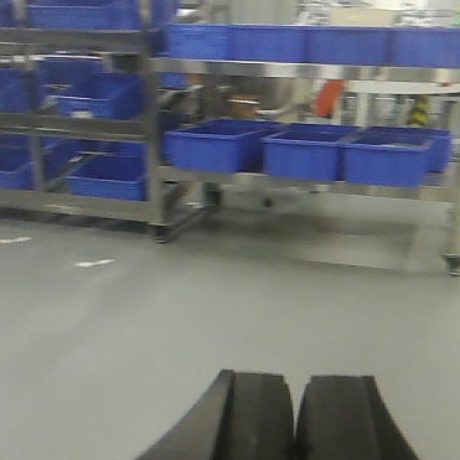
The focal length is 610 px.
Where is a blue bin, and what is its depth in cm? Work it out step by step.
Position in the image: (419, 46)
Edges: (435, 27), (435, 67)
Apparent size = 67 - 27 = 40 px
True size: about 15.4 cm
Depth = focal length * true size / apparent size = 610 * 15.4 / 40 = 234.8 cm
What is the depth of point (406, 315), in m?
2.33
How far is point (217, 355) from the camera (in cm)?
204.0
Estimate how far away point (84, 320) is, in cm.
227.5
